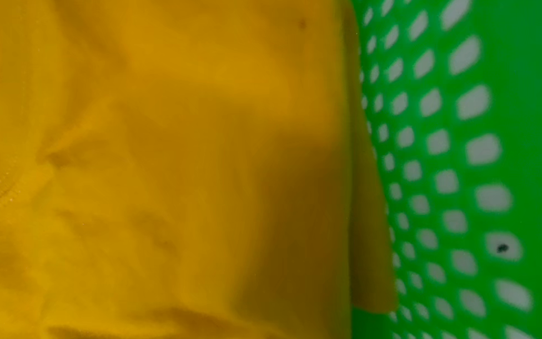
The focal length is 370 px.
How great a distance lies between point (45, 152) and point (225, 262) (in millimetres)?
70

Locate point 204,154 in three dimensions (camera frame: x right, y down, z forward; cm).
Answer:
(-2.3, -0.4, 13.2)

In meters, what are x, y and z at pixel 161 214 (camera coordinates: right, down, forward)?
(-0.038, 0.015, 0.134)

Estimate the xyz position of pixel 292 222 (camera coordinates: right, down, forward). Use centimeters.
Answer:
(0.8, 1.8, 13.4)

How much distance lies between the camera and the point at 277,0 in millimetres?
127

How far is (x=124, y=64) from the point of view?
0.425 feet

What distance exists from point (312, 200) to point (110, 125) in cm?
7.4

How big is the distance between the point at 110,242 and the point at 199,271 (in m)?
0.03

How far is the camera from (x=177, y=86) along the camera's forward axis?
0.13 metres

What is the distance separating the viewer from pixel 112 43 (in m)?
0.13

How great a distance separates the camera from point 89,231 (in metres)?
0.13

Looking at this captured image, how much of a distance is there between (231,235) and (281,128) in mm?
39

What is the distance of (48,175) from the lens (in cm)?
13.1

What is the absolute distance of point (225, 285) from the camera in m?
0.13

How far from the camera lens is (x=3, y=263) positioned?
13.5cm

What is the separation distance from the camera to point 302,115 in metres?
0.13

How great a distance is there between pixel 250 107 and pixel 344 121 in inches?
1.30

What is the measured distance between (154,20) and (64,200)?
0.211ft
